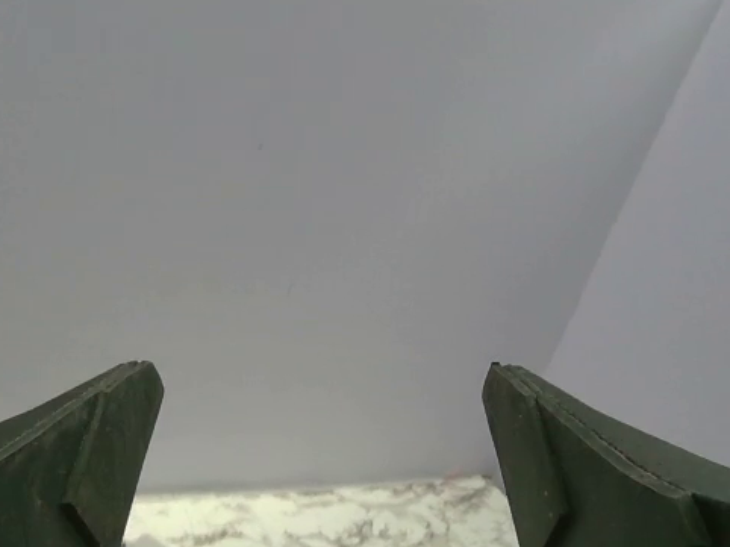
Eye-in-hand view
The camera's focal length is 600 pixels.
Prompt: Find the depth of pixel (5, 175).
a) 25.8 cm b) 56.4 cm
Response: b)

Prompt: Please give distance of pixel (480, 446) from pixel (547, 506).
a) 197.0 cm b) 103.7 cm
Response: b)

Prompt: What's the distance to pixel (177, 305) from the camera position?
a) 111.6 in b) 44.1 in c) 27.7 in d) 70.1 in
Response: c)

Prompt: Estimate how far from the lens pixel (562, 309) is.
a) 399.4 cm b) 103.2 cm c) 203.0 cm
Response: b)

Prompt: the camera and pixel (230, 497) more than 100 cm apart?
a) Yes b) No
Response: b)

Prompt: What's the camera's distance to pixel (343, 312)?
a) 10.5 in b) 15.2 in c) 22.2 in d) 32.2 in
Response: d)

